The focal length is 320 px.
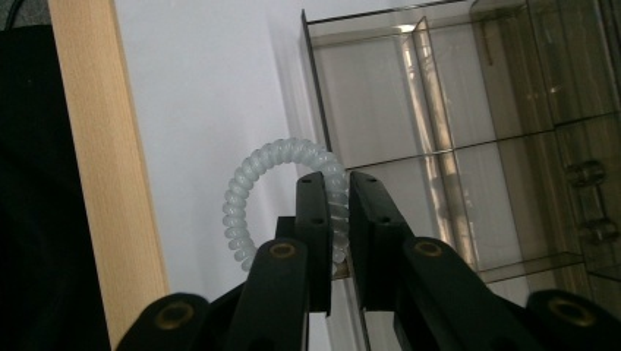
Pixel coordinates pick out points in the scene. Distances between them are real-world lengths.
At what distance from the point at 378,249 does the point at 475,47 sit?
6.71 inches

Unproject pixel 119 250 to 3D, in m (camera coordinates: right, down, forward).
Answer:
(-0.111, 0.044, 0.184)

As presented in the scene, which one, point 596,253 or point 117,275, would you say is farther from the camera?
point 117,275

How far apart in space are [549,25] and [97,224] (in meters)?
0.26

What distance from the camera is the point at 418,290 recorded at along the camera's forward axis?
0.06 metres

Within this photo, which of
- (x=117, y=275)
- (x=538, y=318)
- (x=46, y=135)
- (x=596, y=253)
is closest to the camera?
(x=538, y=318)

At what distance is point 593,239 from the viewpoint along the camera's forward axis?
0.13 m

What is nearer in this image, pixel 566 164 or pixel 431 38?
pixel 566 164

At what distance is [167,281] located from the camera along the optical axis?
16.9 cm

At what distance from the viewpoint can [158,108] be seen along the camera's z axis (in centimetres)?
17.1

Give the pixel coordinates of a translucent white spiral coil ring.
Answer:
[252, 182]

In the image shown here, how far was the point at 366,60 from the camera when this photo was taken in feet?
0.60

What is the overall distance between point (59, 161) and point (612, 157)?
1.126 feet

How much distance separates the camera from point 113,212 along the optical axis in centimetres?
18.5

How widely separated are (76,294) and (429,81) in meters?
0.29

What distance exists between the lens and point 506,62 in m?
0.19

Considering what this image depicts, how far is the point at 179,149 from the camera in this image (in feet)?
0.56

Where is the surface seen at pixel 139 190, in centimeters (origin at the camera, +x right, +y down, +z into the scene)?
(-10.0, 0.9, 18.7)
